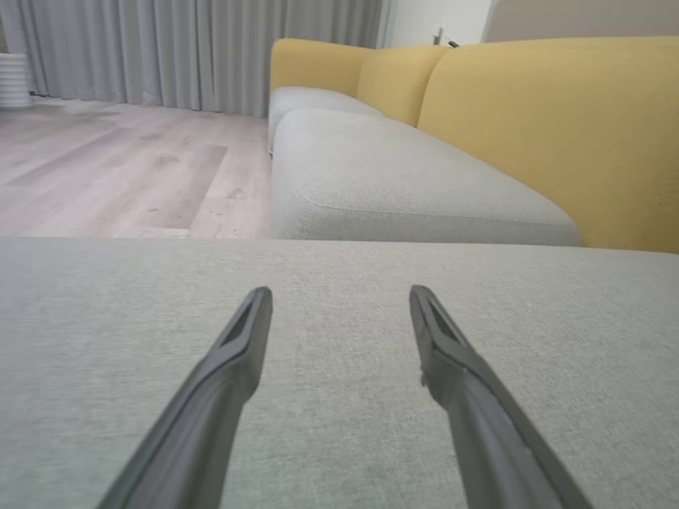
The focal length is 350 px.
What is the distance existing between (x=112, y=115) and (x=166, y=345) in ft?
10.155

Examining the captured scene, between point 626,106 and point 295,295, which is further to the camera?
point 626,106

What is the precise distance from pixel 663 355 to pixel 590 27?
1254 millimetres

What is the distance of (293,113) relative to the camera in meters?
1.295

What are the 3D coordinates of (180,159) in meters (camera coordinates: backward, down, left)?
(-1.777, -0.489, 0.819)

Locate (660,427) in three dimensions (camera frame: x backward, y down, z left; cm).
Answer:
(-16.3, 8.8, -16.3)

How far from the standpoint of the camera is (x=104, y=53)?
9.587ft

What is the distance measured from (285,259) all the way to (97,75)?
3.751 meters

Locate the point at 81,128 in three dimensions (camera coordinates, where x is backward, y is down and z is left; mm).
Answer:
(-2102, -781, 1591)

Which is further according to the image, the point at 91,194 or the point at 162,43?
the point at 162,43

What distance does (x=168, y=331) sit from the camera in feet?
0.606

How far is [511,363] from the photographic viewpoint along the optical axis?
192 mm

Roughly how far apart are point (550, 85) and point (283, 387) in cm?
93.8

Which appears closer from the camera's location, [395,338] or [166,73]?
[395,338]

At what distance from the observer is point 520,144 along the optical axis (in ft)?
2.883

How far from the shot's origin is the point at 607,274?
0.332 meters

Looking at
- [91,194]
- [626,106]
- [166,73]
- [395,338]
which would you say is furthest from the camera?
[166,73]

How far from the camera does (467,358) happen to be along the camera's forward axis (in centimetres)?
7.6

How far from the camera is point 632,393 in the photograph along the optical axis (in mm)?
182

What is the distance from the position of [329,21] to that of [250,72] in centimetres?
83.8

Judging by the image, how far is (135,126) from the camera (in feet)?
7.692

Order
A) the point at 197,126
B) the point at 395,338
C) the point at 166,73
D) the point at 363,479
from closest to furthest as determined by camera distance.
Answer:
the point at 363,479, the point at 395,338, the point at 197,126, the point at 166,73

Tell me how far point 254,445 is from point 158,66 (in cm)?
372.9
